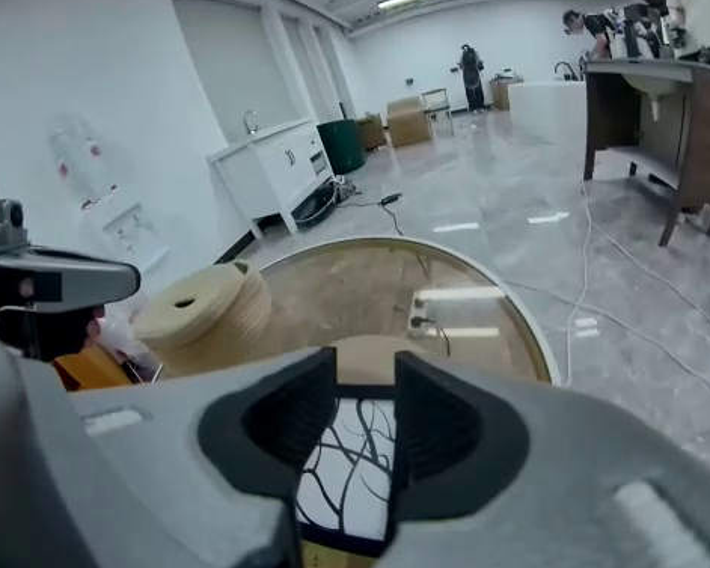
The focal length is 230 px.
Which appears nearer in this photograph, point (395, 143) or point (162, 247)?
point (162, 247)

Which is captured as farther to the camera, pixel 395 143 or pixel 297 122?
pixel 395 143

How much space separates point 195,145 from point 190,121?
204 mm

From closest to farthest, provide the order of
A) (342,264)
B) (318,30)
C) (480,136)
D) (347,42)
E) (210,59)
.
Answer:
(342,264) < (210,59) < (480,136) < (318,30) < (347,42)

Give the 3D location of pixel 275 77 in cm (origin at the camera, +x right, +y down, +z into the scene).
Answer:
(-107.0, -259.6, 209.7)

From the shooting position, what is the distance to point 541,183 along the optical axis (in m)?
1.183

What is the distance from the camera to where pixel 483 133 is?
7.976 feet

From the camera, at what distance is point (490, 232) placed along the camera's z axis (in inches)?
40.68

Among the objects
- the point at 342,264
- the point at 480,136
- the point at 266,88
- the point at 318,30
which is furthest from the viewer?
the point at 318,30

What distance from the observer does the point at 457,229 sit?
3.742 ft

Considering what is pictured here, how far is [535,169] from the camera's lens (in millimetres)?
1334

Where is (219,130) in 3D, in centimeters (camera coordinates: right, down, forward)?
(-117.6, -124.8, 148.1)

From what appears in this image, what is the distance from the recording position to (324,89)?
10.025 ft

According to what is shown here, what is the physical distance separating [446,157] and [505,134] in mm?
1050

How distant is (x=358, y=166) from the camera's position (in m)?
2.700

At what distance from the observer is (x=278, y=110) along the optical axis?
2.229m

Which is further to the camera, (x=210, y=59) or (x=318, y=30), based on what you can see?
(x=318, y=30)

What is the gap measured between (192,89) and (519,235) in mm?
2490

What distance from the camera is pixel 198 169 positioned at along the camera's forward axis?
4.567ft

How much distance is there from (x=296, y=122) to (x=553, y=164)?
2.243 meters

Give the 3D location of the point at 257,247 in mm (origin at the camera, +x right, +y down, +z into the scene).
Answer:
(-830, -285, 1826)

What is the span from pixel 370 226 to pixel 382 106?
5055 millimetres

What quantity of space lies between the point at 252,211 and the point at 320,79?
10.293 ft
